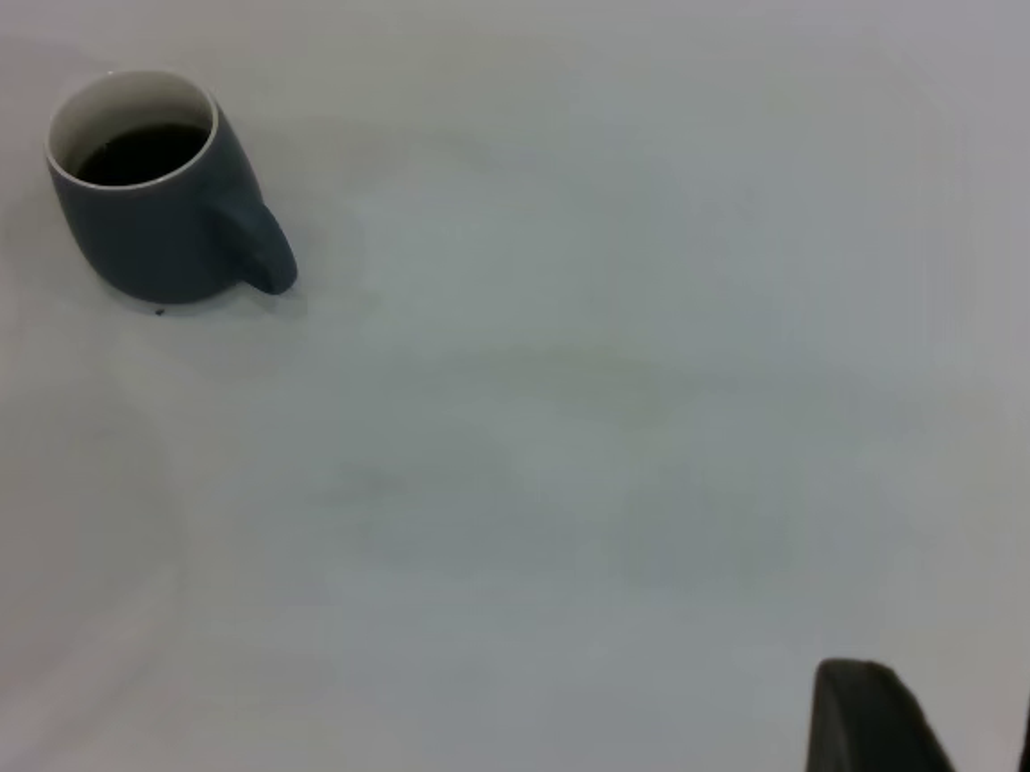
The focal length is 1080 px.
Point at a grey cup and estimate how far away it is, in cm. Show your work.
Location: (163, 206)
Edge pixels: (75, 241), (246, 159)
Size in the image = sqrt((246 - 75)^2 + (241 - 159)^2) = 190 px
Physical size ≈ 9.6 cm
Distance = focal length * physical size / size in the image = 1080 * 9.6 / 190 = 54.6 cm
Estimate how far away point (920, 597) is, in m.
0.501
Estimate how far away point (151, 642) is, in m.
0.486
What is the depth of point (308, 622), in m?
0.491
